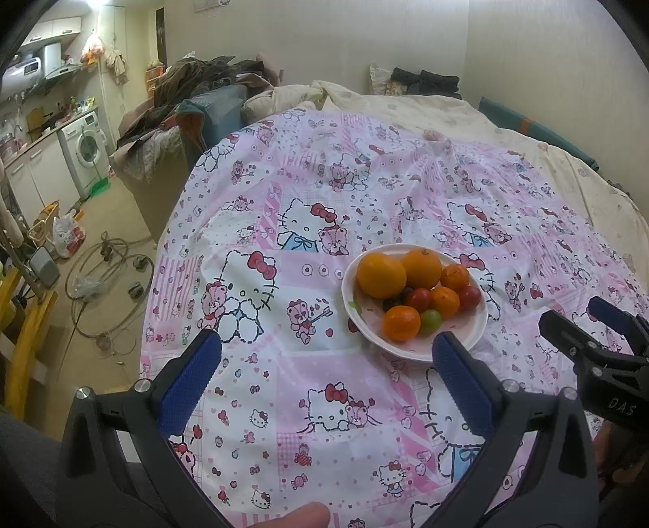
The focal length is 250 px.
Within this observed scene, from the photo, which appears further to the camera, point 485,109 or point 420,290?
point 485,109

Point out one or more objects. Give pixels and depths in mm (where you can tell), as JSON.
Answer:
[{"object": "green fruit", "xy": [431, 322], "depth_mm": 271}, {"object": "floor", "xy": [125, 203], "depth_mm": 1379}, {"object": "white plate", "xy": [365, 321], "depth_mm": 284}, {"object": "pink Hello Kitty cloth", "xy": [284, 195], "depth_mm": 443}, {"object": "cream quilt", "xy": [426, 106], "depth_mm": 1086}, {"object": "washing machine", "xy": [87, 148]}]

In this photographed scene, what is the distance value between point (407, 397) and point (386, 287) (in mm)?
132

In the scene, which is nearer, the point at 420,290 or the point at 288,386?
the point at 288,386

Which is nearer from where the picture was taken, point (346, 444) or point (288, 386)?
point (346, 444)

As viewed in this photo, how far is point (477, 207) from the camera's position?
46.1cm

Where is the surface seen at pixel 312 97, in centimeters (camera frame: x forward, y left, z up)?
(85.7, 5.5, 66.0)

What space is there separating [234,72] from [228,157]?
1.714 feet

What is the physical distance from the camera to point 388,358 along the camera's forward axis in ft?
0.85

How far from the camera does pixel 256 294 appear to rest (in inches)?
11.41

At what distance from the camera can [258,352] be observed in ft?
0.79

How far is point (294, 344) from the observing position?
0.26 meters

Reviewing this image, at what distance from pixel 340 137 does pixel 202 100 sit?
362 millimetres

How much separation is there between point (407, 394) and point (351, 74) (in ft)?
5.59

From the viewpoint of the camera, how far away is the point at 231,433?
17.5 centimetres

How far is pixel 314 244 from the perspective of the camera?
36.8 cm

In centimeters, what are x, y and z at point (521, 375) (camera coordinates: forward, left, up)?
(21.5, -24.3, -14.2)

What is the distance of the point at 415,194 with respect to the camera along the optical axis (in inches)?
18.69
